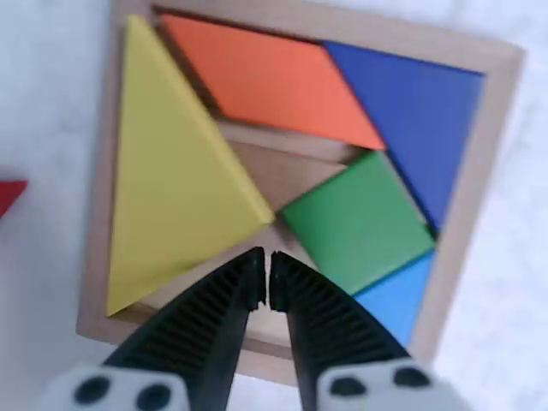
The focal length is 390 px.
Which side of the image would the square wooden tray located at (265, 359) move toward on its way to the blue triangle located at (419, 103), the left or the right? right
Which way in the image, up or down, should the robot move the yellow triangle located at (189, 203) to put it at the blue triangle located at (419, 103)? up
Which horizontal direction must the green square itself travel to be centred in the picture? left
